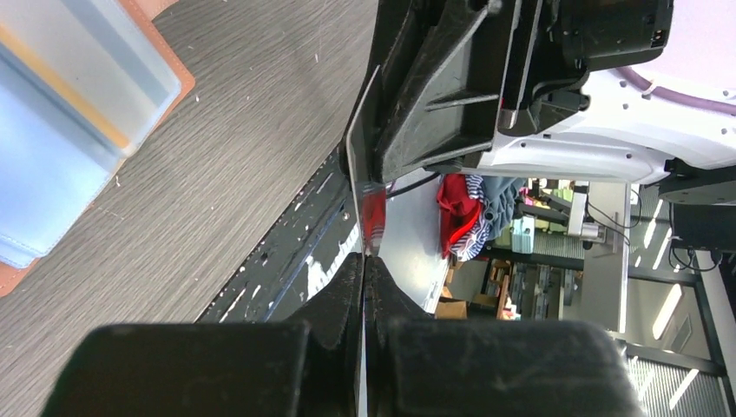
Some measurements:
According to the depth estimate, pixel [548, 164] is 42.3 centimeters from the camera.
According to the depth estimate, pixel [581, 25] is 20.9 centimeters from the camera.
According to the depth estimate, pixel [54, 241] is 17.9 centimeters from the camera.
